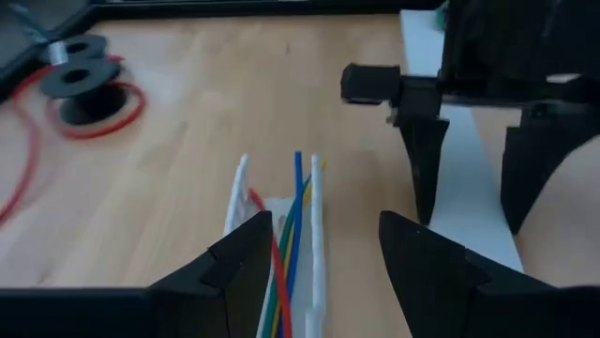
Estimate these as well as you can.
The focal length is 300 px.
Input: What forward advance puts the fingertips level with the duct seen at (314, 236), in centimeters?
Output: 7.6
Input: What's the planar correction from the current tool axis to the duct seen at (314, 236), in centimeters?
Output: 0.3 to the left and 5.2 down
